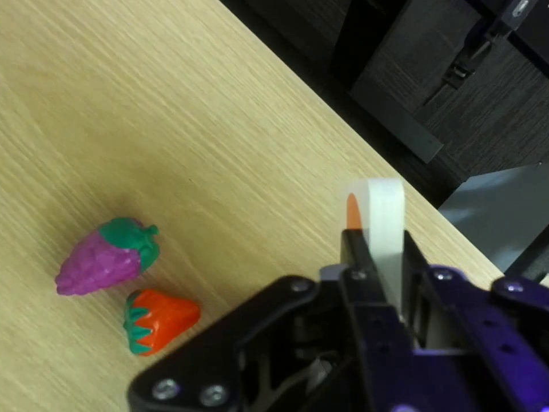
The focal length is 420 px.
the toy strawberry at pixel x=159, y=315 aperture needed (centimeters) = 4.1
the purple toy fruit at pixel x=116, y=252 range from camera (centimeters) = 27.0
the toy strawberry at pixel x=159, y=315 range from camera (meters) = 0.278
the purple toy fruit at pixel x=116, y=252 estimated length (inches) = 2.5
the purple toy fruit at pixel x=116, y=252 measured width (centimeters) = 3.9
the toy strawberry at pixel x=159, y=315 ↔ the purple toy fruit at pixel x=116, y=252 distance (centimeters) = 5.0
